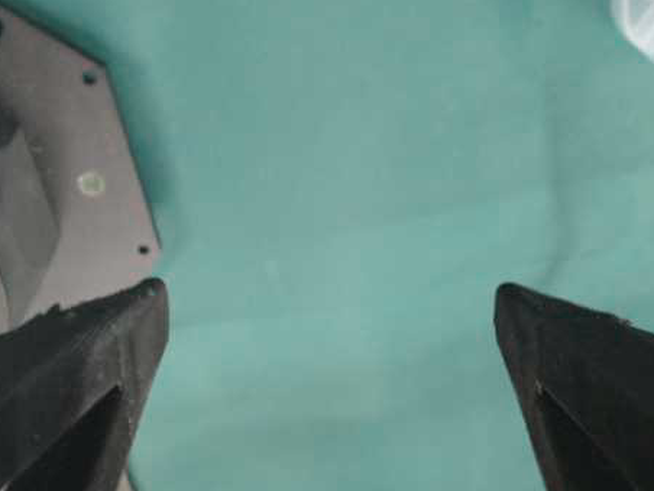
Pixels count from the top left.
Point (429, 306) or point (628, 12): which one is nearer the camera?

point (628, 12)

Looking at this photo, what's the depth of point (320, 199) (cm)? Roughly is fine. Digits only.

42

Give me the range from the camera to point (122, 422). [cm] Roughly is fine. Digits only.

14

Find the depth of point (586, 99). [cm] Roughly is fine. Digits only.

41

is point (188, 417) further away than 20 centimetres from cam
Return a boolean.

True

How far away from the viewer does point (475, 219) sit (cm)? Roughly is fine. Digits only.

44

